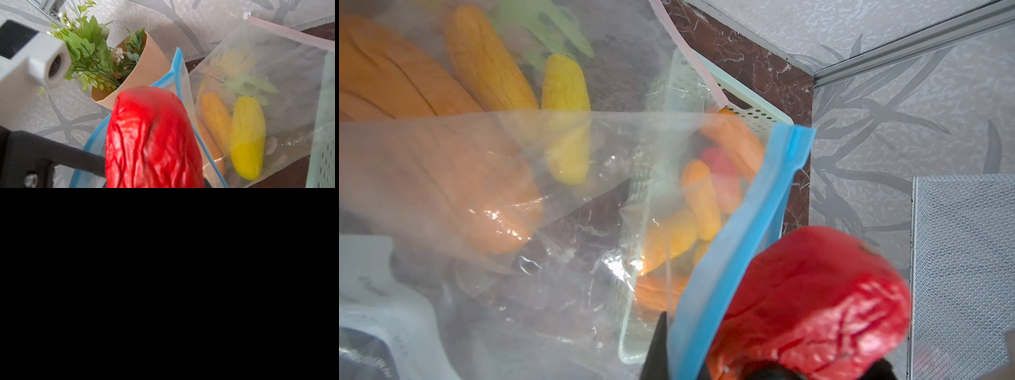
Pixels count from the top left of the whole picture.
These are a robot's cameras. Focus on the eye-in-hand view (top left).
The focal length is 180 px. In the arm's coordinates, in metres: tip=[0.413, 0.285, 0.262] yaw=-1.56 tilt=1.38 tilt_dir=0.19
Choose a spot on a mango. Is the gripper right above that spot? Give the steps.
Mango: at (151, 156)
Where the gripper would land: (156, 184)
Gap right in the image ≈ 0.019 m, after correcting for the viewing angle (in raw pixels, the point is left of the landing spot)
Gap up in the image ≈ -0.001 m
Image right, in the arm's axes = (cos(yaw), sin(yaw)) = (cos(-1.56), sin(-1.56)) = (0.011, -1.000)
Image up, in the arm's axes = (-sin(yaw), cos(yaw)) = (1.000, 0.011)
Move = gap right × image right + gap up × image up = 0.019 × (0.011, -1.000) + (-0.001) × (1.000, 0.011) = (-0.001, -0.019) m
New position = tip + move = (0.413, 0.285) + (-0.001, -0.019) = (0.412, 0.266) m
Length of the move = √((-0.001)² + (-0.019)²) = 0.019 m
Lined up (within 0.02 m)? 0.019 < 0.02, so yes
